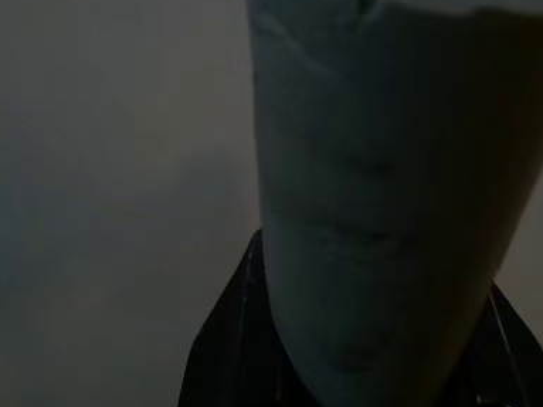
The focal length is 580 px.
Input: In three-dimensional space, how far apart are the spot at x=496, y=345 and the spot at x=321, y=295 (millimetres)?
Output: ~25 millimeters
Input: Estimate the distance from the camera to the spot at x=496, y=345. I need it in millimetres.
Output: ~69 millimeters
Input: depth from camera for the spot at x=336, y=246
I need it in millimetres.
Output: ~55 millimeters
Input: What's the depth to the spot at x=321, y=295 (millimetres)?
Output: ~60 millimeters
